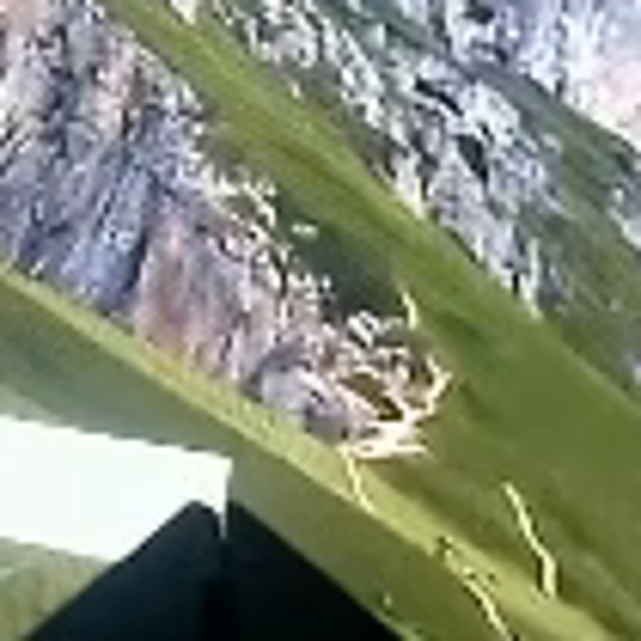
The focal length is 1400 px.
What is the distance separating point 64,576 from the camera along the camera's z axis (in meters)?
0.405

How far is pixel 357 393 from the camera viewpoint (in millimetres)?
393

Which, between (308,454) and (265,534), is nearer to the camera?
(265,534)

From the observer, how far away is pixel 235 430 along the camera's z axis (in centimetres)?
39.8

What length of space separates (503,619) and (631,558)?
0.125 feet

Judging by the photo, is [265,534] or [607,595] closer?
[265,534]

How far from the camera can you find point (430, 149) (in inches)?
15.32

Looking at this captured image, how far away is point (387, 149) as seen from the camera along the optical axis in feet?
1.282

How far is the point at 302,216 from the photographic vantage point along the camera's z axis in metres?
0.394

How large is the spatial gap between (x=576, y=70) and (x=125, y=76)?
12.5 cm

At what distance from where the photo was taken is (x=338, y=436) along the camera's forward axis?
0.394m

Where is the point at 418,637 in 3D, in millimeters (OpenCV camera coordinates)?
(27, 88, 392)

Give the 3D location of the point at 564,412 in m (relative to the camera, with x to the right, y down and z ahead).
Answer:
(0.065, 0.025, 0.386)

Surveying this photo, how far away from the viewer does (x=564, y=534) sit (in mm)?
387

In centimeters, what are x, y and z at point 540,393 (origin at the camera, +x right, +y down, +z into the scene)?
(5.9, 2.0, 38.7)

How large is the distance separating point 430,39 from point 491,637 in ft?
0.541

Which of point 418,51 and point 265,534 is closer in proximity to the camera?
point 265,534

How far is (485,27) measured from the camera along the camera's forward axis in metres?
0.387

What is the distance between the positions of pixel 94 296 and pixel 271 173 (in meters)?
0.062

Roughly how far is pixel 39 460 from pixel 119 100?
0.353ft

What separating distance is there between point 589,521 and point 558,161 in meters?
0.097
